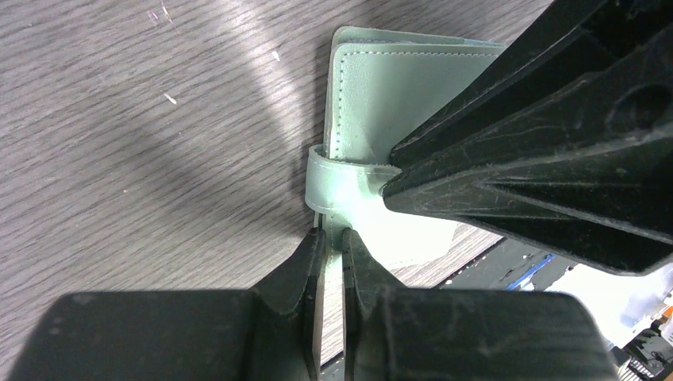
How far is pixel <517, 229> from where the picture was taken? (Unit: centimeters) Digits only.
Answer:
11.1
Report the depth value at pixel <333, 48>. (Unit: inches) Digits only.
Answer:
4.4
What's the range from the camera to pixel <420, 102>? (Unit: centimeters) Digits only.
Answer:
12.5
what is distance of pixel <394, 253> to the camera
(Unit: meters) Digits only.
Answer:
0.161
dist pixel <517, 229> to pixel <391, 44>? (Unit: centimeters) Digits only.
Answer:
7.3
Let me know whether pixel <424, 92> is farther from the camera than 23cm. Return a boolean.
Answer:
false
